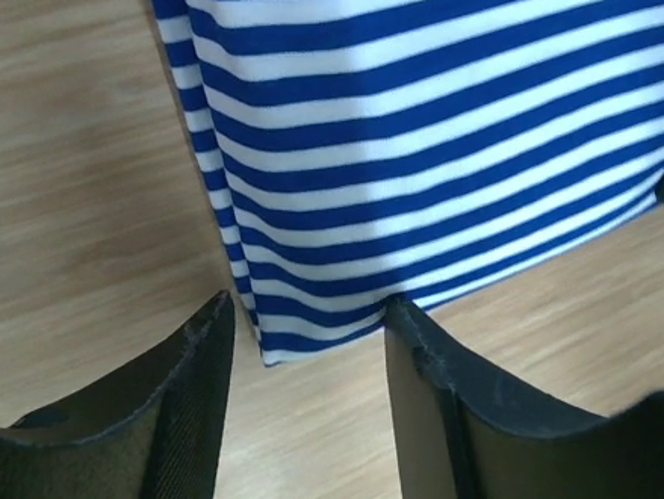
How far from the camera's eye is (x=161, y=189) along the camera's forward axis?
0.134 meters

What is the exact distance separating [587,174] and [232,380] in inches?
4.49

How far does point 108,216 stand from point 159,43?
0.130ft

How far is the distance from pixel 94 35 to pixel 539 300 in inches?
6.14

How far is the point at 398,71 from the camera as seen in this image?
0.125 metres

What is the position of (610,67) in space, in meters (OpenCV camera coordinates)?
(0.072, -0.047, 0.152)

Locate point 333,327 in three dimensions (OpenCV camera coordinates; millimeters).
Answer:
(0, 20, 155)

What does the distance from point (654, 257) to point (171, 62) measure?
18.4 centimetres

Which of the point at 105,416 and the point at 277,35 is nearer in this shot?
the point at 105,416

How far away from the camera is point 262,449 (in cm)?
17.6

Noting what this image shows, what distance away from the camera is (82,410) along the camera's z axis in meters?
0.078

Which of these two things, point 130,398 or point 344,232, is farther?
point 344,232

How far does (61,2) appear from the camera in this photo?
0.368 ft

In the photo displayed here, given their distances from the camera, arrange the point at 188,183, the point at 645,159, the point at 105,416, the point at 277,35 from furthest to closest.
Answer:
the point at 645,159 > the point at 188,183 > the point at 277,35 > the point at 105,416

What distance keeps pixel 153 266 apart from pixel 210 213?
0.061 ft

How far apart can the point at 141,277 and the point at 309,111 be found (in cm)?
5.7

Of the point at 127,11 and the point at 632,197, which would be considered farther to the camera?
the point at 632,197

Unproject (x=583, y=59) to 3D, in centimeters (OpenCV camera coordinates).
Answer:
(6.3, -4.8, 14.7)

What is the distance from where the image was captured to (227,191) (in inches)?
5.42

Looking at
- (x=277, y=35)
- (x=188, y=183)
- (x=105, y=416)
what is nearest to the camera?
(x=105, y=416)

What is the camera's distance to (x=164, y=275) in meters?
0.143

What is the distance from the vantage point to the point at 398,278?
5.98 inches

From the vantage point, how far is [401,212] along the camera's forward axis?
141 millimetres
